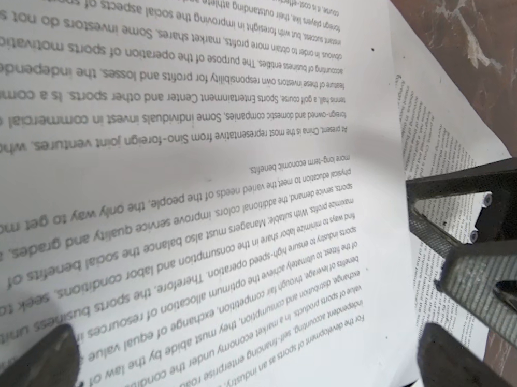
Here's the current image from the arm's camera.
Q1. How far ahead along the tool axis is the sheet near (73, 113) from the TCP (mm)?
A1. Around 32 mm

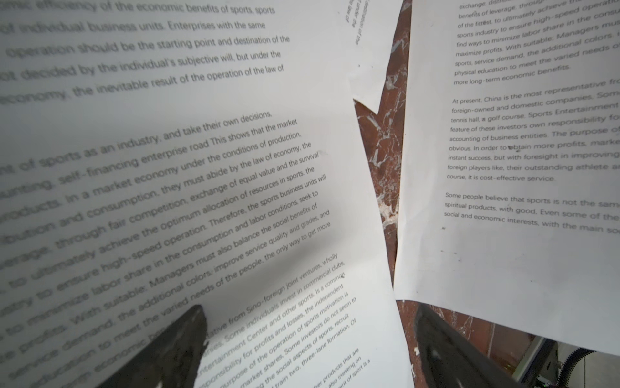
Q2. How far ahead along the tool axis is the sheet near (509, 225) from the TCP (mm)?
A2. Around 65 mm

